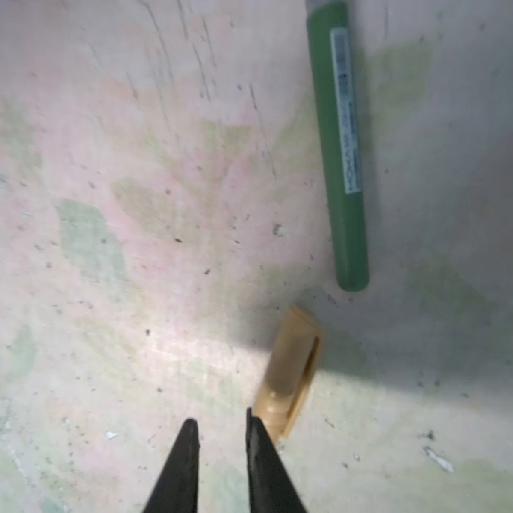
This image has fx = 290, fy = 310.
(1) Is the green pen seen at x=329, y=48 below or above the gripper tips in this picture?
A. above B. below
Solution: A
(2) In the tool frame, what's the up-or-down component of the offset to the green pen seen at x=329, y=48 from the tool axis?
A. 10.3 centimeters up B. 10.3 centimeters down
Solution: A
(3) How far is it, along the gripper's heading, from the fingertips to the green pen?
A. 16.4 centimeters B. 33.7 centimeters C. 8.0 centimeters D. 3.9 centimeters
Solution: D
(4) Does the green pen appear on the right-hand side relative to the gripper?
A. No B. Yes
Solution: B
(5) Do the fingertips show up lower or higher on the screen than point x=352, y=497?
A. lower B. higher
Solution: B
